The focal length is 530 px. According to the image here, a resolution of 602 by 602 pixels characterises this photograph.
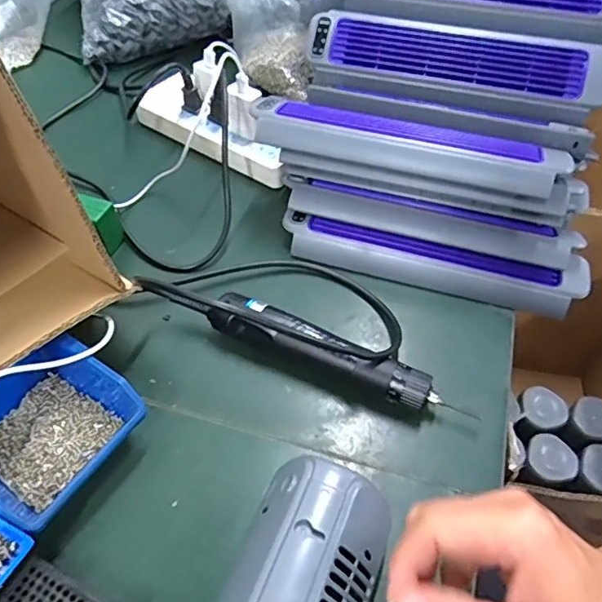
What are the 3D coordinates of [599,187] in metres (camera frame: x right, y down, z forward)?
(0.786, -0.299, 1.369)

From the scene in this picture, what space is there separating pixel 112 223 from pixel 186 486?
0.904 feet

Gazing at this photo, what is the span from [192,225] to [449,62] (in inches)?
12.48

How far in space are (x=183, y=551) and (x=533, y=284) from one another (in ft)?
1.25

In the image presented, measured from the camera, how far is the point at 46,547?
1.216 ft

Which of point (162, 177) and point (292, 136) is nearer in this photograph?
point (292, 136)

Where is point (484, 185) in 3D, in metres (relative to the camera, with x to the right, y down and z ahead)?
(0.167, -0.105, 0.477)

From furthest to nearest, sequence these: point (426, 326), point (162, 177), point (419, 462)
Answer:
point (162, 177) > point (426, 326) > point (419, 462)

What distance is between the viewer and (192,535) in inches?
15.21

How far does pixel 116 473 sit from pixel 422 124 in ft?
1.35

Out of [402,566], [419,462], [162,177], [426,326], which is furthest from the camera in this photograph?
[162,177]

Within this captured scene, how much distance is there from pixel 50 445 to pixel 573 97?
557mm

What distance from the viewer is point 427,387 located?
425mm

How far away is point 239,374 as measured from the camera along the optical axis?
1.543 ft

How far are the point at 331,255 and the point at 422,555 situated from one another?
31.5 cm

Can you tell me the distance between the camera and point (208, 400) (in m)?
0.45

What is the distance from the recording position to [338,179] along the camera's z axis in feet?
1.74

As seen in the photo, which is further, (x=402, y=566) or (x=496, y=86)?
(x=496, y=86)

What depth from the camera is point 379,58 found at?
53.9 cm

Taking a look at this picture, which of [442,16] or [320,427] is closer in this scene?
[320,427]

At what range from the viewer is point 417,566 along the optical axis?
275mm

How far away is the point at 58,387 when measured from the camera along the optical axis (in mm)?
449

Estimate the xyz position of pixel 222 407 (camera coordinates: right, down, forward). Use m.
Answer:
(-0.066, 0.089, 0.448)
